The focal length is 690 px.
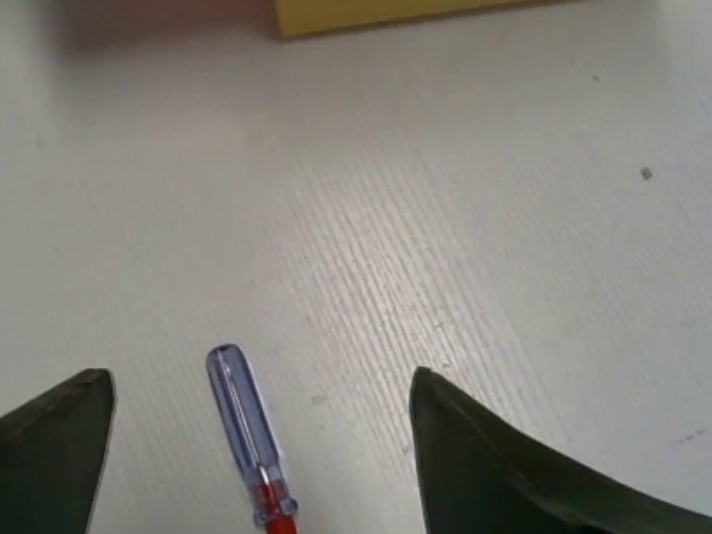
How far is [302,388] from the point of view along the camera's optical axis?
0.325 metres

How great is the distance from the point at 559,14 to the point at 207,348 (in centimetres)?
25.2

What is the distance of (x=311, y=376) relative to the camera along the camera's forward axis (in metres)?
0.327

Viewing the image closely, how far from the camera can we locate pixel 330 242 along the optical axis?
34.5cm

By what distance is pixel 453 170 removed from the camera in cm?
35.6

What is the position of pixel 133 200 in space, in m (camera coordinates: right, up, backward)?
(-0.115, 0.034, -0.349)

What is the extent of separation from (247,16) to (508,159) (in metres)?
0.159

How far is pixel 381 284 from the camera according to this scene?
1.114 ft

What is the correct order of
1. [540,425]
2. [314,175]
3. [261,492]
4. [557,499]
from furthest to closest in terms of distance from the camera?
1. [314,175]
2. [540,425]
3. [261,492]
4. [557,499]

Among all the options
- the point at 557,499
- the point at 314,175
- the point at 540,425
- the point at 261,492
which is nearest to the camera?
the point at 557,499

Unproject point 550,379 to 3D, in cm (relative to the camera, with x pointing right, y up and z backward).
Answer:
(9.0, -5.3, -32.9)

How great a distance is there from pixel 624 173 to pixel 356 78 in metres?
0.143

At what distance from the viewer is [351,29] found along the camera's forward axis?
0.376 metres

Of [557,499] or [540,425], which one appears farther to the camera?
[540,425]

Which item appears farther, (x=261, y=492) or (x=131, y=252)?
(x=131, y=252)

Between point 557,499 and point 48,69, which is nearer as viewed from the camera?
point 557,499

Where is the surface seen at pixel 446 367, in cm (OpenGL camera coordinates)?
(4.2, -4.8, -32.9)

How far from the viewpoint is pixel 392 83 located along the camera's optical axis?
368 millimetres

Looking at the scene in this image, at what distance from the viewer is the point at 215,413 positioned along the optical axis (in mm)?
321

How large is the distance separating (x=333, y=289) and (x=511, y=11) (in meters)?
0.177

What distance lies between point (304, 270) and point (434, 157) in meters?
0.088

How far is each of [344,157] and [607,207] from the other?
0.431 feet

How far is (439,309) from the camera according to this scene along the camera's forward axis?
337 mm
